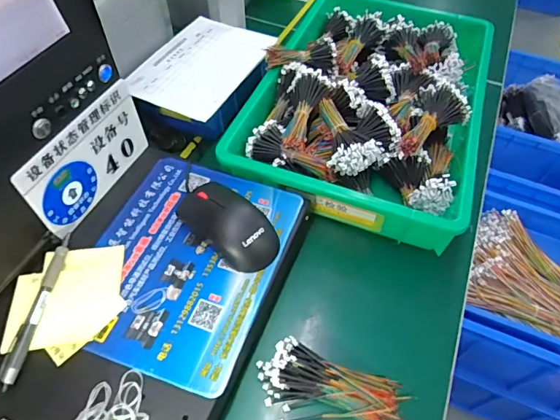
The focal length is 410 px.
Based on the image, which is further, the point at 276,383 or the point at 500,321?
the point at 500,321

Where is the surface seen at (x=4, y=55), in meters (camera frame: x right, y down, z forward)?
(-0.216, -0.122, 0.329)

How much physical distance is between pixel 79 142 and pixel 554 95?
117.1 centimetres

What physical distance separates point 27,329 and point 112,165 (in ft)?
0.59

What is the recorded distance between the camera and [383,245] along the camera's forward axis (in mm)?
485

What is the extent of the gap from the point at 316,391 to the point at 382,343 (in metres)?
0.13

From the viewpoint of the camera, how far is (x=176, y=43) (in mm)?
627

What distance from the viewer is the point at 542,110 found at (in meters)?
1.11

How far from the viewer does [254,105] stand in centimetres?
54.3

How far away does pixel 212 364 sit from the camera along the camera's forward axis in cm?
36.2

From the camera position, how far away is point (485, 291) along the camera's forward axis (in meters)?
0.80

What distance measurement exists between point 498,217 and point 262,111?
2.030 feet

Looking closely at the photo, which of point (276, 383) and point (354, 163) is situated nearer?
point (276, 383)

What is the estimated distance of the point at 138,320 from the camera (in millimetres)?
385

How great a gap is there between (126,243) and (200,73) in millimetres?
291

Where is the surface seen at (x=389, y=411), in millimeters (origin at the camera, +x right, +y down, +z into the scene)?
(99, 180, 380)

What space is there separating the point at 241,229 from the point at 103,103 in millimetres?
188

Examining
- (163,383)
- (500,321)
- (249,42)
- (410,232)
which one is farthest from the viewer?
(500,321)

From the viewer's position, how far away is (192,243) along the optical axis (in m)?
0.43

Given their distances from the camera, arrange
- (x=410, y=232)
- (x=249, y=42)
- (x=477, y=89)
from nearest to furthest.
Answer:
(x=410, y=232) < (x=477, y=89) < (x=249, y=42)

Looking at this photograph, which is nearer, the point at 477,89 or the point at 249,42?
the point at 477,89

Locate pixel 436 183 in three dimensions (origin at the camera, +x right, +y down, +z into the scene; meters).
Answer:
(0.175, -0.030, 0.453)

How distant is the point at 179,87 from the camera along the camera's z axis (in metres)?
0.58
